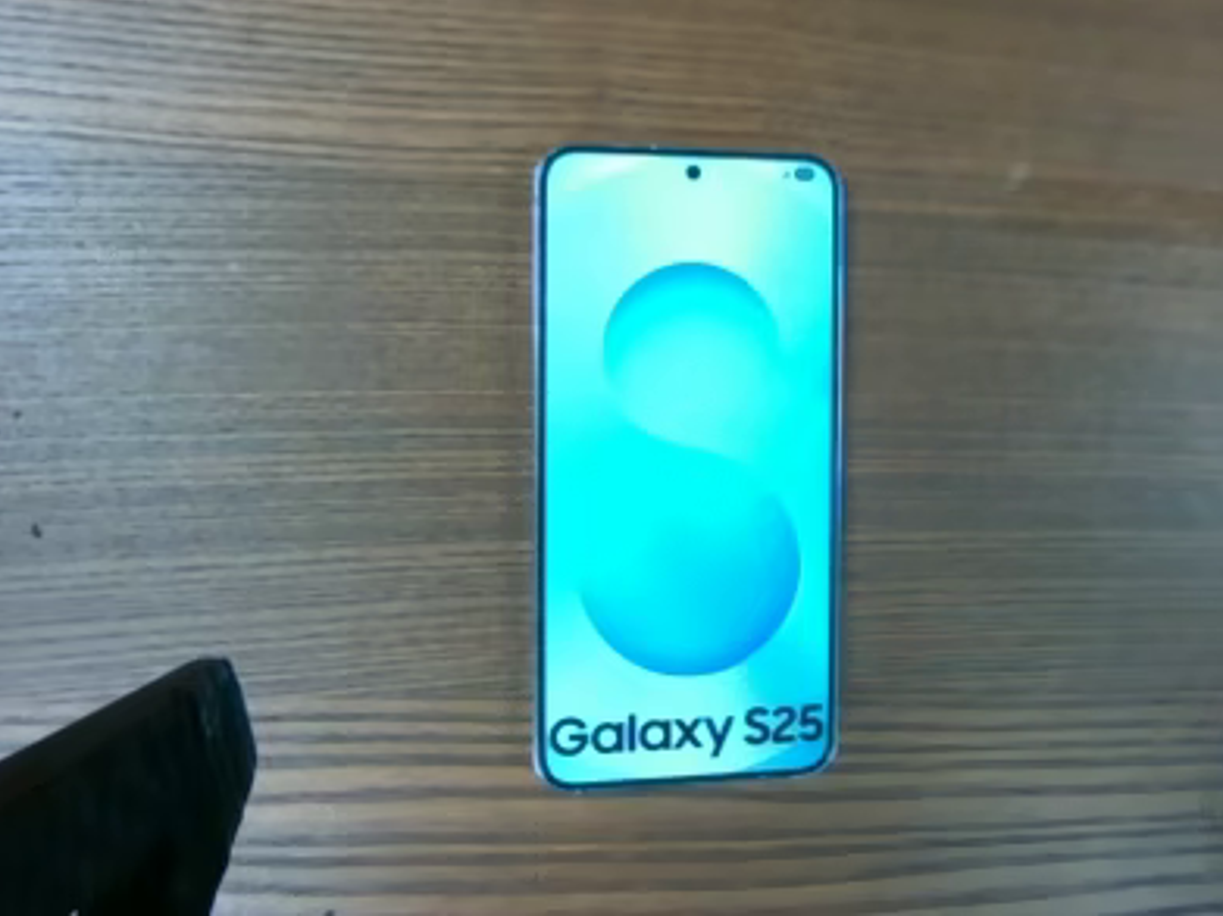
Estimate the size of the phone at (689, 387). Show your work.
True size ~ 14.4 cm
Opposite edges: (689, 151), (689, 780)
Size in pixels = 780 - 151 = 629 px
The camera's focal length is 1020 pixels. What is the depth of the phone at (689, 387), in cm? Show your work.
Depth = focal length * true size / size in pixels = 1020 * 14.4 / 629 = 23.4 cm
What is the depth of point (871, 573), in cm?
24.9
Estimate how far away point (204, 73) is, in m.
0.218
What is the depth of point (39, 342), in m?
0.211
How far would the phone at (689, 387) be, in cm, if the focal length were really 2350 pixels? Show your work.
Depth = focal length * true size / size in pixels = 2350 * 14.4 / 629 = 53.8 cm
